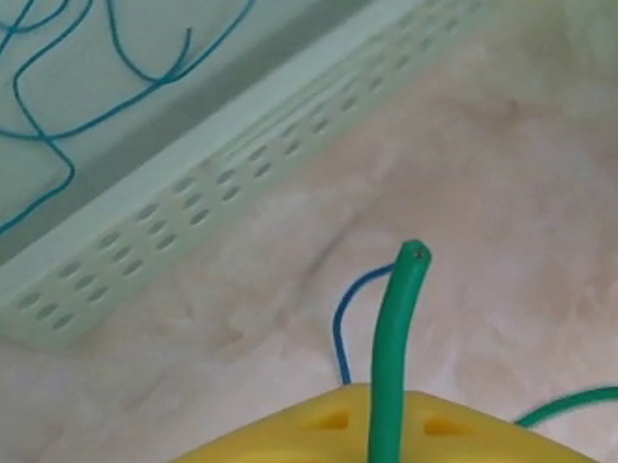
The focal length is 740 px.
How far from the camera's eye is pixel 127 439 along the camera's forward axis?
0.898 ft

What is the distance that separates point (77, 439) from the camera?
0.904 ft

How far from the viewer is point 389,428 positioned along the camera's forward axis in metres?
0.073

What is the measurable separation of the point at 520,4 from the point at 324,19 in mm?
94

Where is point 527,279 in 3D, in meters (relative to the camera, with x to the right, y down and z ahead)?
(0.086, 0.019, 0.283)

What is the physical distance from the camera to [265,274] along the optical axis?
29.3cm

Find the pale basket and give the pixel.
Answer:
[304,105]

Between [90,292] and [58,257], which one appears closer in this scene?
[58,257]

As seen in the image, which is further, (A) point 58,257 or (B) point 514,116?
(B) point 514,116

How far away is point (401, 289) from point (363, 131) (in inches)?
9.69

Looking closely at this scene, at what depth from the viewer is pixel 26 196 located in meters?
0.311

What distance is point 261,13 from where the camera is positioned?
0.340 m

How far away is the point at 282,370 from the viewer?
27.9cm

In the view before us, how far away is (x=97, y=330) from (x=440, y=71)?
0.588 ft

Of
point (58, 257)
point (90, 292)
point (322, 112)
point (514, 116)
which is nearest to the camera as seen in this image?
point (58, 257)

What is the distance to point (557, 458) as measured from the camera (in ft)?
0.239

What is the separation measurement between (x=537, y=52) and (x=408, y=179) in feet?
0.293

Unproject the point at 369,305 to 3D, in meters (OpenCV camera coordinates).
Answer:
(0.024, 0.028, 0.285)
